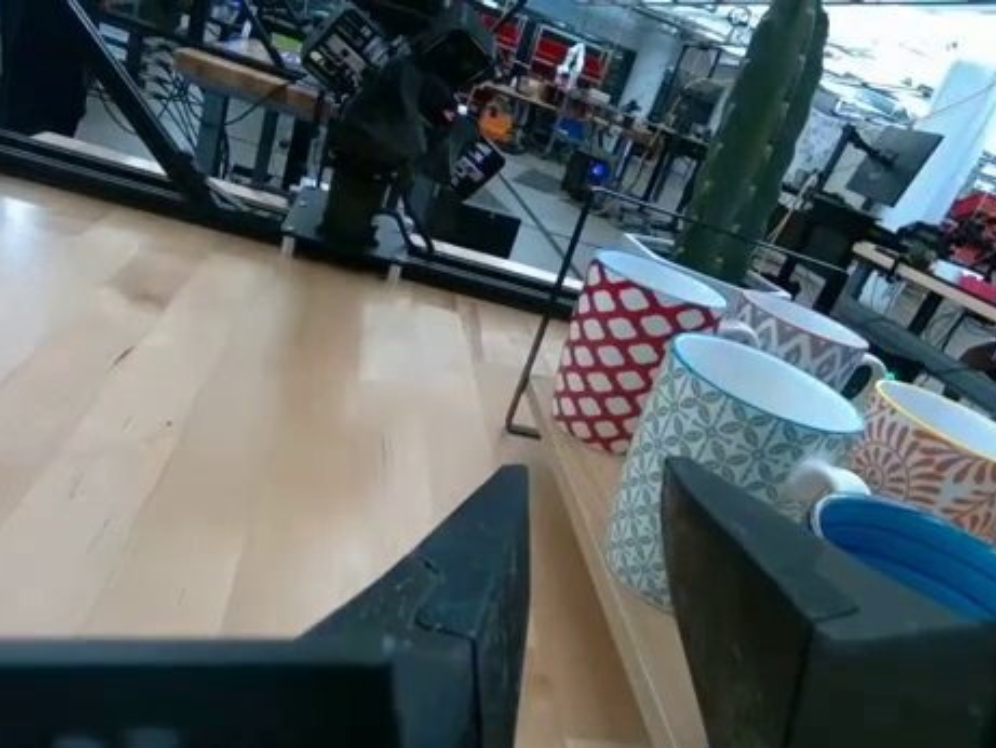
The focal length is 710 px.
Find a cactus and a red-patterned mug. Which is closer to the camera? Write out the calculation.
Cactus: at (746, 163), depth ~ 53.5 cm
Red-patterned mug: at (644, 303), depth ~ 38.8 cm
Comparison: 38.8 < 53.5
Closer to the camera: red-patterned mug
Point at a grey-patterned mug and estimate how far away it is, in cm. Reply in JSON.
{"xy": [742, 413], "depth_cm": 26.8}
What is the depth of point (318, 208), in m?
0.724
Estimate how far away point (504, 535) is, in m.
0.081
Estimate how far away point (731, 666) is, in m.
0.078
